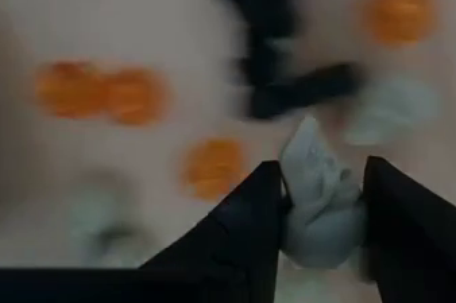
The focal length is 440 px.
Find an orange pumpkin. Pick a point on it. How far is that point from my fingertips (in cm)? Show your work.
Where the fingertips would meet: pixel (320, 179), depth ~ 10.9 cm
Orange pumpkin: pixel (70, 82), depth ~ 15.9 cm
Forward = object depth - fingertip depth = 15.9 - 10.9 = 5.0 cm
Right of the fingertips ~ -8.5 cm
Down from the fingertips ~ -2.6 cm
Distance = sqrt(forward**2 + right**2 + down**2) = sqrt(5.0**2 + (-8.5)**2 + (-2.6)**2) = 10.2 cm
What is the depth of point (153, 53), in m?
0.167
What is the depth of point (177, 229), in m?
0.174
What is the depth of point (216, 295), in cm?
4.4
